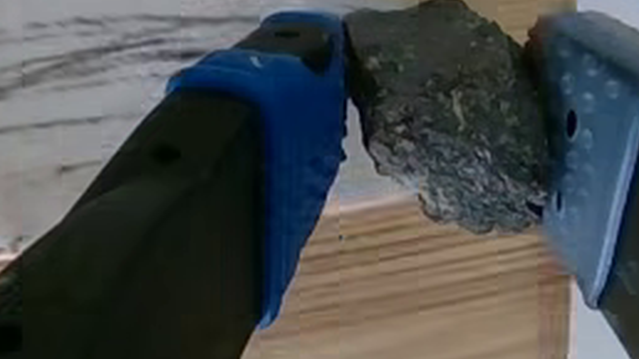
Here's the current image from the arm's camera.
Question: Would you mind estimating how wide the rough dark grey mineral at 442,85 is?
Answer: 0.023 m

Question: What's the z-distance of the rough dark grey mineral at 442,85 from the camera?
Answer: 0.122 m

